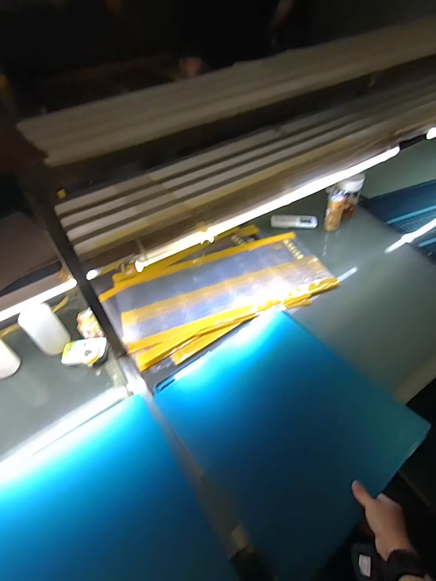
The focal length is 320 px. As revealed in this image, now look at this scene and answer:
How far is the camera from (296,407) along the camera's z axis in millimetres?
879

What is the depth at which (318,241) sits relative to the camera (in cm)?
123.3

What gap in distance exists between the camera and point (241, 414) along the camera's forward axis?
35.60 inches

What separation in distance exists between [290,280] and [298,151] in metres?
0.38

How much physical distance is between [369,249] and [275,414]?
2.681 feet

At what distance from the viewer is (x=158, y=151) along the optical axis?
97.1 cm

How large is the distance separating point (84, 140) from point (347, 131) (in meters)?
0.79

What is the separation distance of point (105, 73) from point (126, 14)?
338 millimetres

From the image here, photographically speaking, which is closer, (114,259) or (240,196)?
(114,259)

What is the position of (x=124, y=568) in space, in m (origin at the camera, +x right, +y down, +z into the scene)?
(-0.197, 0.588, 0.683)

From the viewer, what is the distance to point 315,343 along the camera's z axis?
36.73 inches

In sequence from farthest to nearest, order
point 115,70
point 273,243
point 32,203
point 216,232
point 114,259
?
1. point 115,70
2. point 273,243
3. point 216,232
4. point 114,259
5. point 32,203

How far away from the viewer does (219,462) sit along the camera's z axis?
84.3cm

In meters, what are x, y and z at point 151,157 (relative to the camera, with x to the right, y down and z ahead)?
(-0.200, -0.402, 0.972)

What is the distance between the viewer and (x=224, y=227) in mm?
769

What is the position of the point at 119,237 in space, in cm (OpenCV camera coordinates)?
(-20.9, -11.2, 68.5)

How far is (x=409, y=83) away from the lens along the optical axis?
3.778ft

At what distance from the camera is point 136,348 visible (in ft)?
2.81

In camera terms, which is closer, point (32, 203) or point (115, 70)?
point (32, 203)

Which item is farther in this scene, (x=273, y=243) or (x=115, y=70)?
(x=115, y=70)

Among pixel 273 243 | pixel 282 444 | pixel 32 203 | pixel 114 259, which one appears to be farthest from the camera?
pixel 273 243

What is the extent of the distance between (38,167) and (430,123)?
114.0 centimetres

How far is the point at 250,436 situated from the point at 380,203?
3.414 ft
